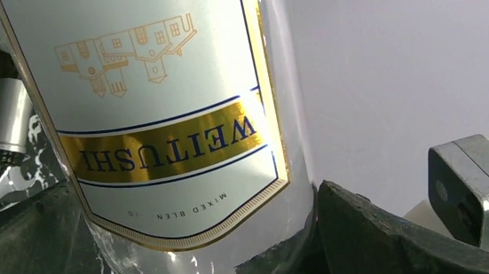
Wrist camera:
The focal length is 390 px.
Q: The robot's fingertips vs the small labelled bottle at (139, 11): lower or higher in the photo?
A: Lower.
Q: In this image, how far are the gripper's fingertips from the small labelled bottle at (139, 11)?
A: Approximately 8.1 centimeters.
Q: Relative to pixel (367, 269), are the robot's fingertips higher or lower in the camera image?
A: Higher.
